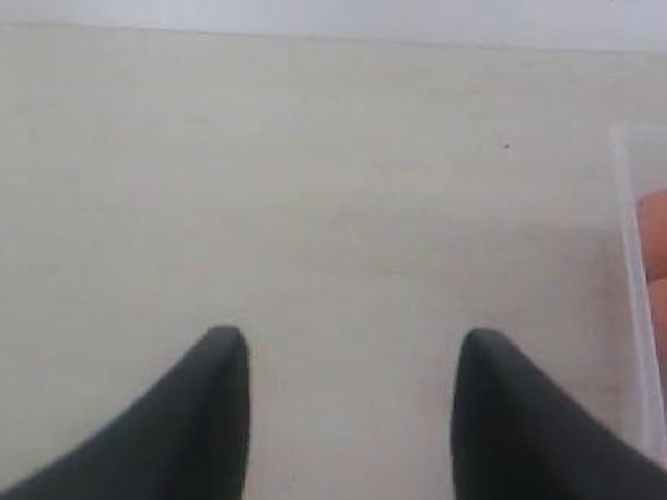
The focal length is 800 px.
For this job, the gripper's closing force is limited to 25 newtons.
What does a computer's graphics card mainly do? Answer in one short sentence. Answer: It produces the images shown on the screen.
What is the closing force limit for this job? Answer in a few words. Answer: 25 newtons
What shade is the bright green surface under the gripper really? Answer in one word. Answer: Beige
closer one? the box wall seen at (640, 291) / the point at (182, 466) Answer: point at (182, 466)
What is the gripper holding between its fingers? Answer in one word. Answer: Nothing
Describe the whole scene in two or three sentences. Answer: Two dark gripper fingers reach in from the bottom over a mostly bare flat surface. At the right edge, part of a translucent container is visible, with rounded orange-brown objects inside it.
